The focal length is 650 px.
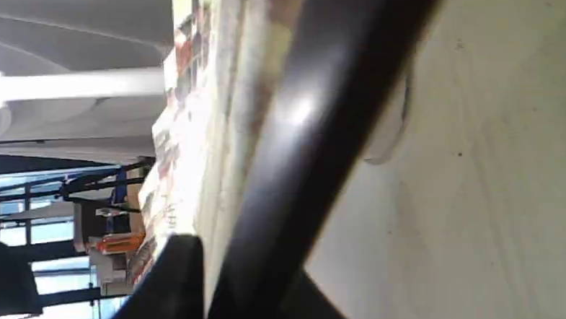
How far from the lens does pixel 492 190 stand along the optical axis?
1.358ft

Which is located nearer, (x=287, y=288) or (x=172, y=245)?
(x=287, y=288)

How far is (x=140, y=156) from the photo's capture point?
3.159m

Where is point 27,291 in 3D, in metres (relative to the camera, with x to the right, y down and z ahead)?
(-1.371, 0.712, 3.481)

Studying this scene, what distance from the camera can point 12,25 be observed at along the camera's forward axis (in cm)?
213.2

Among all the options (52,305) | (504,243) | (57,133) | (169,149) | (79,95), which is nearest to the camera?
(169,149)

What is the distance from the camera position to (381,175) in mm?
559

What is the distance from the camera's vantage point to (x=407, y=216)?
52.1cm

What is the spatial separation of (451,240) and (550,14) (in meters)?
0.175

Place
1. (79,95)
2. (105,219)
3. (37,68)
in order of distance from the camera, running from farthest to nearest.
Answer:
(105,219) > (37,68) > (79,95)

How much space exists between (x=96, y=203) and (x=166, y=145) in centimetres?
329.8

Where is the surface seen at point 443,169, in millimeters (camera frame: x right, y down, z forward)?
(109, 6, 464)

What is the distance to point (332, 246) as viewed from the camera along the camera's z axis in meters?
0.689

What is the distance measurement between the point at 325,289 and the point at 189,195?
559 millimetres

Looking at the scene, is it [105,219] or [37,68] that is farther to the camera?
[105,219]

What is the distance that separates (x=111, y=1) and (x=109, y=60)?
403mm

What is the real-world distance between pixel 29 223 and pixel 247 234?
16.659 ft

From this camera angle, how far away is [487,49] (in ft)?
1.323

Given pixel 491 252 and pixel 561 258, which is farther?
pixel 491 252

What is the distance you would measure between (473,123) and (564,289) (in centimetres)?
11.3

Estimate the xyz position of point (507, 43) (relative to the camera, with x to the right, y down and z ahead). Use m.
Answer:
(0.127, -0.066, 0.385)

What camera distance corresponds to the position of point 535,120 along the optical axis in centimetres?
36.9

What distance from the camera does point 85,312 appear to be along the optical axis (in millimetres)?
4496
